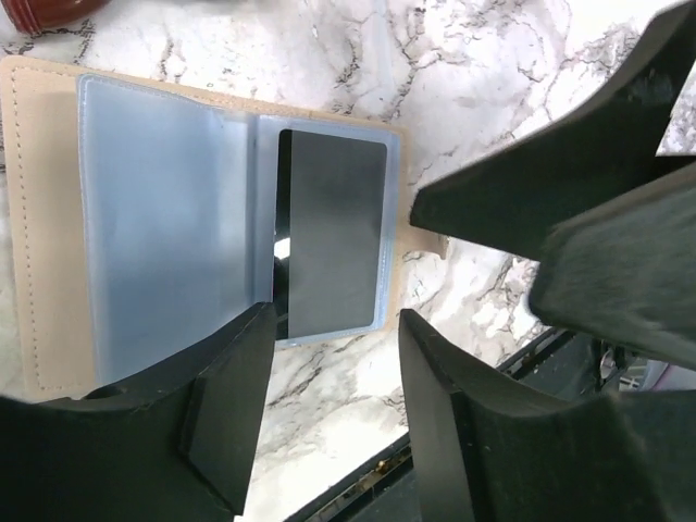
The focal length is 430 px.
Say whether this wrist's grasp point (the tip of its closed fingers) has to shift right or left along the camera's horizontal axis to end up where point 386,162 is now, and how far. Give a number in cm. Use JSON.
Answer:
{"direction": "right", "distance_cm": 2.3}

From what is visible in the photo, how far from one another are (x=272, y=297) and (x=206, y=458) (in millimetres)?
96

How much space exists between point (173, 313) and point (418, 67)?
162 millimetres

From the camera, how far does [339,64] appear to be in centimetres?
18.4

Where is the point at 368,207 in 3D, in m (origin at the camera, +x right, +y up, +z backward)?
(0.008, 0.027, -0.194)

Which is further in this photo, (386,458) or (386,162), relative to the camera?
(386,458)

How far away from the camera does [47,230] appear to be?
132 mm

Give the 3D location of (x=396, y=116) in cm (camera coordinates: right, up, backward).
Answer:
(2.2, 7.3, -20.8)

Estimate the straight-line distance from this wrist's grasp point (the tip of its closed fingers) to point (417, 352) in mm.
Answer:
49

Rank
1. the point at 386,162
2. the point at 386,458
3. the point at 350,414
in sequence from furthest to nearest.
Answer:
the point at 386,458
the point at 350,414
the point at 386,162

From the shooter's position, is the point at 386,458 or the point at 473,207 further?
the point at 386,458

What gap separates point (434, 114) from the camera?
0.734 ft

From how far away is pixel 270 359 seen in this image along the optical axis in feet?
0.47

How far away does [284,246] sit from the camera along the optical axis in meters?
0.17

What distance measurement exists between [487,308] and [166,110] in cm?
22.8

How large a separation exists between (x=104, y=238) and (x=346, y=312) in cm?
10.4

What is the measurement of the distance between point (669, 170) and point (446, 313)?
14.1 cm

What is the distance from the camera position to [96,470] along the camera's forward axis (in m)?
0.05

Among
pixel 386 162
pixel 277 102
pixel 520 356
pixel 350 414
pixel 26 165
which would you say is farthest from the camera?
pixel 520 356

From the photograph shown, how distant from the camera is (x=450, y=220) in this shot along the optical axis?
0.15 meters

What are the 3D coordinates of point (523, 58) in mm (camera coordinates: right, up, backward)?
(107, 128, -261)

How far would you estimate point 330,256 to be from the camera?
0.612ft

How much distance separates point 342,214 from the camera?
18.6cm

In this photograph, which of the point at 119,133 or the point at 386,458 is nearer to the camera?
the point at 119,133

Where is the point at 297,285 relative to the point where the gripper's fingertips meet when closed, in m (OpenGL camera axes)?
(-0.016, 0.011, -0.030)

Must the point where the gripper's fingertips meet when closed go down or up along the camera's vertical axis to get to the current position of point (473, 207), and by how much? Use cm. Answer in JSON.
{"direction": "up", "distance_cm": 3.9}

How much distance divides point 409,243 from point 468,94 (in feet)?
0.30
